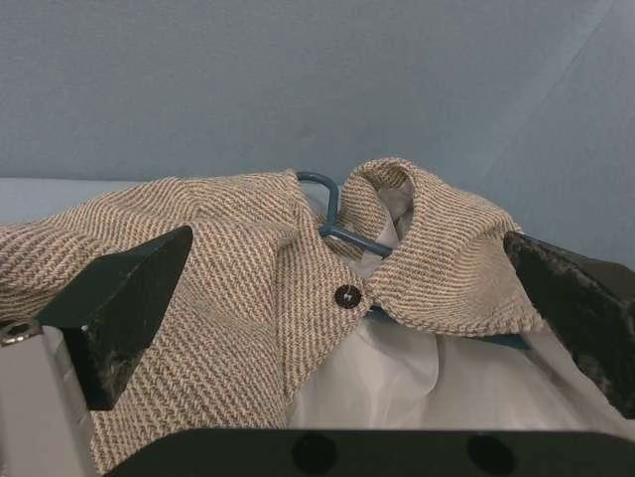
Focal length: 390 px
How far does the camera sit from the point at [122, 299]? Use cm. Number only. 8.4
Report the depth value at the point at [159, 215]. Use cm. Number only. 26.8
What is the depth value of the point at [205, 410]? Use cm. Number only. 16.4
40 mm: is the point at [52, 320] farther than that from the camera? Yes.
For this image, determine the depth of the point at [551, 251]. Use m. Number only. 0.103
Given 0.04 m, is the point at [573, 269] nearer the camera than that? No.
